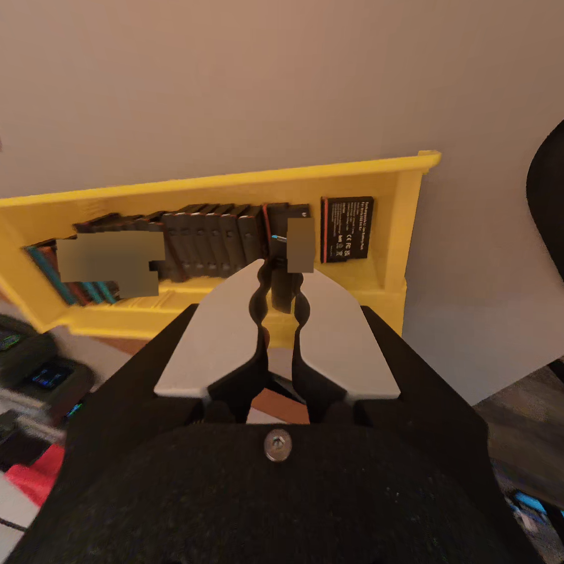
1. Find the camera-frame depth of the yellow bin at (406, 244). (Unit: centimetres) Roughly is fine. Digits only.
16
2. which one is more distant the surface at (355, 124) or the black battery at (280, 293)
surface at (355, 124)
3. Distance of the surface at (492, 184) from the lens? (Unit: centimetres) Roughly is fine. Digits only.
17
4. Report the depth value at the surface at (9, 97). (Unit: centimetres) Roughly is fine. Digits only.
20
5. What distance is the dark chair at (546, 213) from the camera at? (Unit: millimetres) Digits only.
165
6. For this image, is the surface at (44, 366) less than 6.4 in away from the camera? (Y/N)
N
